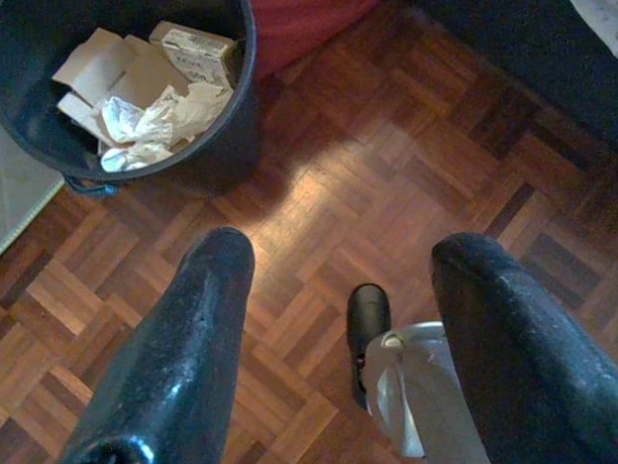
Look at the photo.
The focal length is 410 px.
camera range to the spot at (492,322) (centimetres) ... 7.1
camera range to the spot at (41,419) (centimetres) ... 64.4
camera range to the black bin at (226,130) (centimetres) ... 44.4
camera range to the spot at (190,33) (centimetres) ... 54.8
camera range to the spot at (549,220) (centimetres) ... 65.0
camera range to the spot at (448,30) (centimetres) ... 66.6
